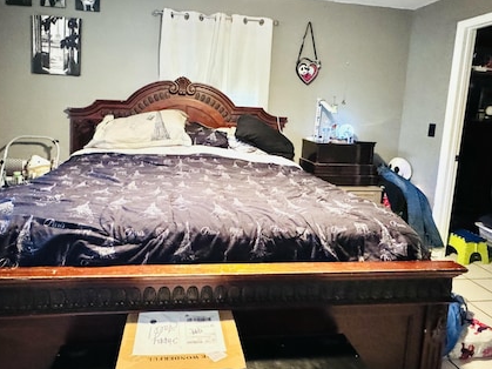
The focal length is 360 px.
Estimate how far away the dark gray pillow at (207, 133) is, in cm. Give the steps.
Endpoints: (187, 132), (227, 137)
Physical span ≈ 34.8 cm
Apparent span = sqrt((227 - 187)^2 + (137 - 132)^2) = 40 px
Depth = focal length * physical span / apparent span = 360 * 34.8 / 40 = 313.2 cm
